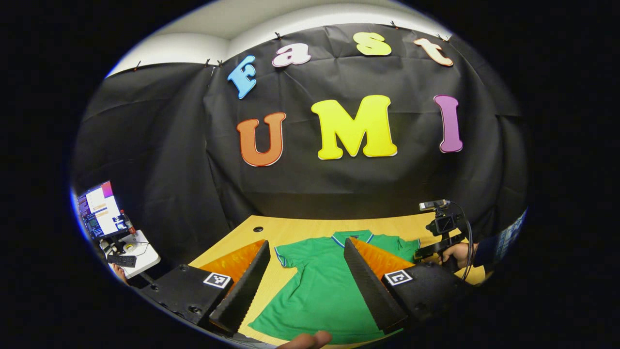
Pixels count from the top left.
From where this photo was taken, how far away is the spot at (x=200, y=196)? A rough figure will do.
That's 77 cm.

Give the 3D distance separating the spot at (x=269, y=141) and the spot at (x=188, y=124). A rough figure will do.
About 56 cm apart.

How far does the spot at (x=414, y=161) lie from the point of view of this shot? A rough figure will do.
Somewhere near 53 cm.

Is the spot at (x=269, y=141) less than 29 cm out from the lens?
no

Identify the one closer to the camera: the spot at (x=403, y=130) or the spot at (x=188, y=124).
The spot at (x=403, y=130) is nearer the lens.

